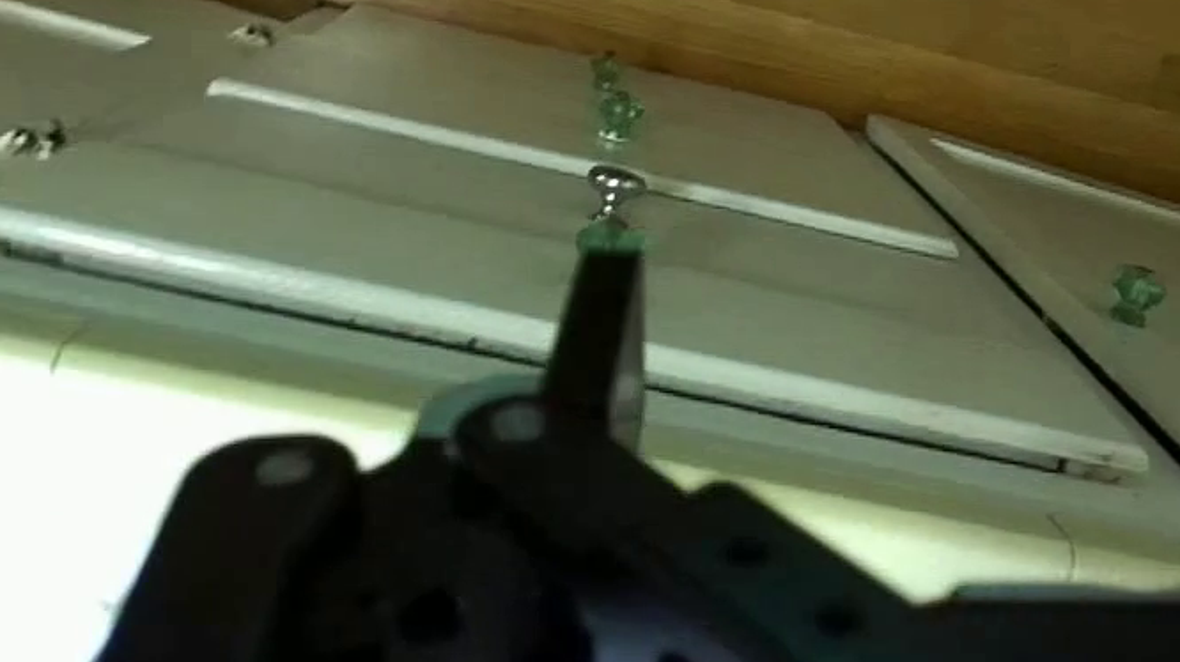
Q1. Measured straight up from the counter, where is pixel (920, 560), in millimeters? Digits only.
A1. 0

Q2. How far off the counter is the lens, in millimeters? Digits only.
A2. 338

